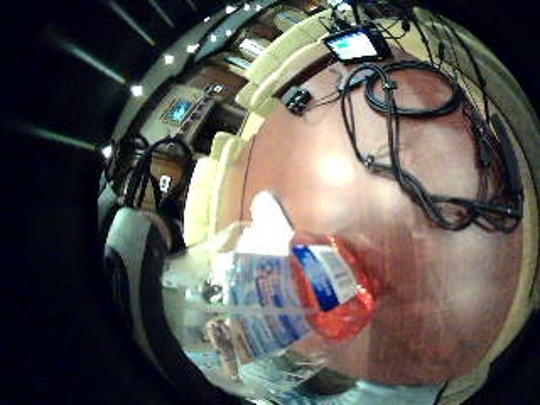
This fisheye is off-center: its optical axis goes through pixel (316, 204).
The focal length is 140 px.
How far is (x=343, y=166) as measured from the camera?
194mm

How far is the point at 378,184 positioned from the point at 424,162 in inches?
2.51

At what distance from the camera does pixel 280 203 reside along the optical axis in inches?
10.74

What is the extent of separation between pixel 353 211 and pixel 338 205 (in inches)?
0.98

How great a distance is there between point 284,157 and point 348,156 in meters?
0.164

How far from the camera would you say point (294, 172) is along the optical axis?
26.3 centimetres

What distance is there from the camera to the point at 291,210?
24.8 cm

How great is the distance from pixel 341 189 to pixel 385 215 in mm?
70

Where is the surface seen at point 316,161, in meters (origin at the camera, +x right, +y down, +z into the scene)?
(0.000, -0.074, 0.230)

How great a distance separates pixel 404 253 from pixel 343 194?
0.108 m

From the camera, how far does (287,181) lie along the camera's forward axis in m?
0.272

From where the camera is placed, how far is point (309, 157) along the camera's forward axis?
0.243 m

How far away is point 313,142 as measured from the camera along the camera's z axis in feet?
0.805

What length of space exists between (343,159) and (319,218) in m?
0.094

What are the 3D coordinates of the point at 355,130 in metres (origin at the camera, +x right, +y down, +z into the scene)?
(0.061, -0.116, 0.194)

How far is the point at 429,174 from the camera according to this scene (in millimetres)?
117

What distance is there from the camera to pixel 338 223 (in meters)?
0.183

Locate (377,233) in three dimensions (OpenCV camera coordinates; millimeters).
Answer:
(69, 34, 147)
